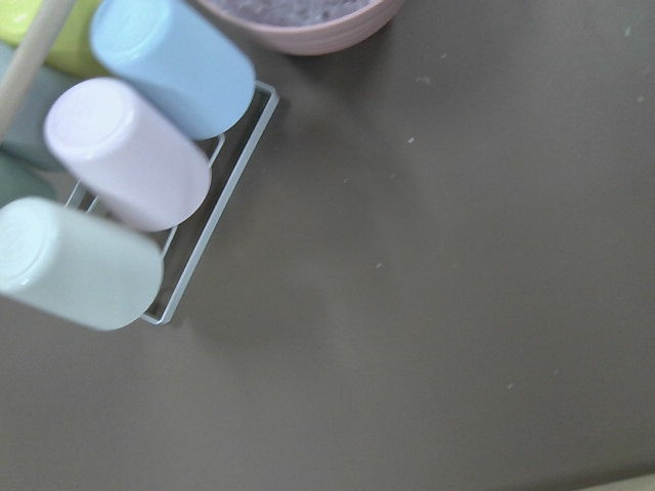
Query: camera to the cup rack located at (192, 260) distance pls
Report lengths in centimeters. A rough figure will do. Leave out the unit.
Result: 41
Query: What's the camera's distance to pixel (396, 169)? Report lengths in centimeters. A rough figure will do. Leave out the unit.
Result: 39
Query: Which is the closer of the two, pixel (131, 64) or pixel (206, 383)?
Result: pixel (131, 64)
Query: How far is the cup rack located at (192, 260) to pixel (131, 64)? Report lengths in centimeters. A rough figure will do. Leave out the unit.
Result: 20
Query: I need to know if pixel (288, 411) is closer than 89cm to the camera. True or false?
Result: true
